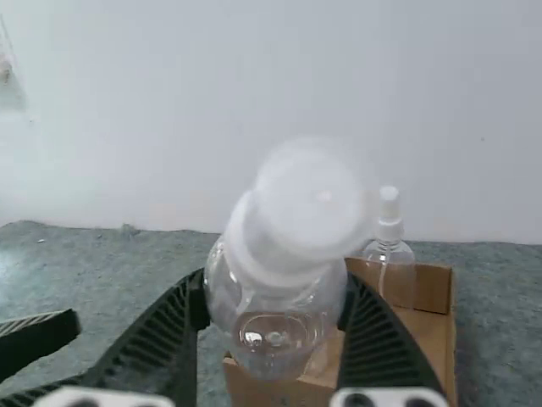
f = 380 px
Q1. Point (457, 208) — depth? Answer in mm. Roughly is fine.
A1. 470

Q2. How much is the distance from point (452, 316) to point (99, 310)? Answer in mm. Roughly is fine.
A2. 374

Q3. Give me the range from the camera to point (99, 310). Answer in mm. Roughly is fine.
A3. 443

Q4. Find the distance between point (240, 95) and point (118, 276). Answer in mm. Roughly is fine.
A4. 288

Q5. Depth-wise, which is further back, point (491, 253) or point (22, 376)?
A5. point (491, 253)

Q6. How much is the distance from point (22, 376) to point (457, 208)? Answer in mm. Roughly is fine.
A6. 502

Q7. farther from camera: point (452, 316) than point (240, 95)? (yes/no)
A7. no

Q8. Where along the depth axis is point (118, 276), counting from the camera? Answer in mm. Roughly is fine.
A8. 508

